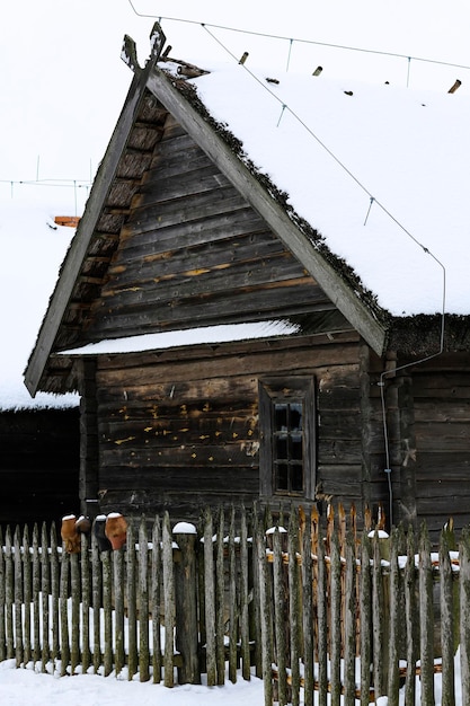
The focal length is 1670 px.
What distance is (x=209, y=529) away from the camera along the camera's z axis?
1297cm

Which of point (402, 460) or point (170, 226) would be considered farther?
point (170, 226)

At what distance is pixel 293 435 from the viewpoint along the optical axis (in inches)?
628

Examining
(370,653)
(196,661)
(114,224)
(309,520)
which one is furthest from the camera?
(114,224)

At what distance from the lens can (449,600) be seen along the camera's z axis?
9518 mm

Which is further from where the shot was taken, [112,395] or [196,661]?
[112,395]

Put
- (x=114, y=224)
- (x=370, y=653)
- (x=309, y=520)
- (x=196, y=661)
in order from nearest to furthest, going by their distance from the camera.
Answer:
(x=370, y=653) → (x=196, y=661) → (x=309, y=520) → (x=114, y=224)

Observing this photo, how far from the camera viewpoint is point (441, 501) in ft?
48.5

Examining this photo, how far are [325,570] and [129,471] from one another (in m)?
8.49

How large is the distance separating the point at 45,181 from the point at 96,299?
25067mm

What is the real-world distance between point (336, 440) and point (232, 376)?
2266 mm

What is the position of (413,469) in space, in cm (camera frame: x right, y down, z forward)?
(151, 99, 1423)

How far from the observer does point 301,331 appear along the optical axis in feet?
48.7

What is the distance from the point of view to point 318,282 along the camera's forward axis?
1427cm

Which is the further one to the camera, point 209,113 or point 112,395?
point 112,395

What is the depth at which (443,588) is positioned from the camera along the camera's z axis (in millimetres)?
9512

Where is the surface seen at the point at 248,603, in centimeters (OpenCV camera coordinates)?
(10, 192, 1283)

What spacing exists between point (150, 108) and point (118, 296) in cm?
266

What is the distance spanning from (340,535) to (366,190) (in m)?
4.10

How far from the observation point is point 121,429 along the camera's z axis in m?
19.5

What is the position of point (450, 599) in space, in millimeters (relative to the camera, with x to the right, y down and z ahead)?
(1224, 1400, 9512)

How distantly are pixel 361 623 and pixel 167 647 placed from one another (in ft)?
10.6

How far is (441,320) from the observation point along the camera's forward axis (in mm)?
12991
